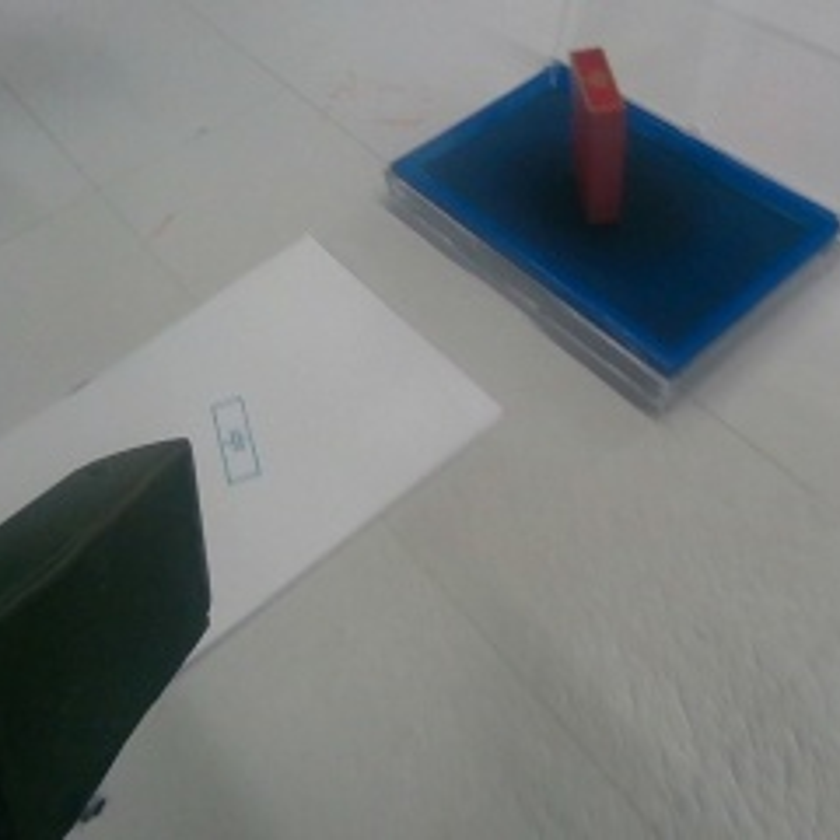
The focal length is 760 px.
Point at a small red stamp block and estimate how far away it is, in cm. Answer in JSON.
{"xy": [596, 92], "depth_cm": 22.1}
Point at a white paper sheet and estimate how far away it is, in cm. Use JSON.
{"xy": [323, 411], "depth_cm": 23.4}
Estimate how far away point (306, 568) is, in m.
0.206
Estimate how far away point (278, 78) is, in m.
0.336
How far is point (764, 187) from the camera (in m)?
0.247
